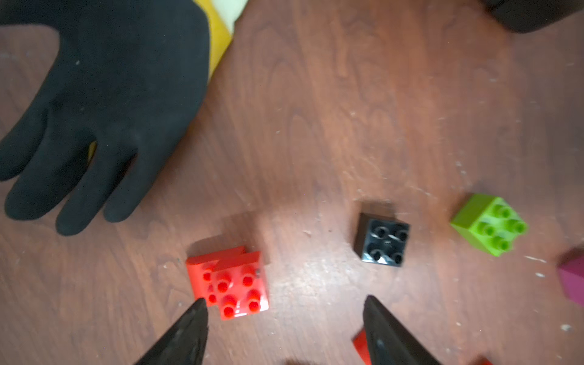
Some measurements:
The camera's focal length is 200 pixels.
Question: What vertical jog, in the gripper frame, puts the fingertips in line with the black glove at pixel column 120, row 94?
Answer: The black glove at pixel column 120, row 94 is 78 millimetres up.

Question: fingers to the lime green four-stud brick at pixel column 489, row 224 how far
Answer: About 161 millimetres straight-line.

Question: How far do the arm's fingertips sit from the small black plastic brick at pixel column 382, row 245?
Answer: 92 millimetres, roughly.

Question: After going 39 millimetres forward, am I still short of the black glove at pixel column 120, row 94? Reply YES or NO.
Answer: YES

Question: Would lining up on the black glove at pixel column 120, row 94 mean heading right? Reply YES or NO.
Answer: NO

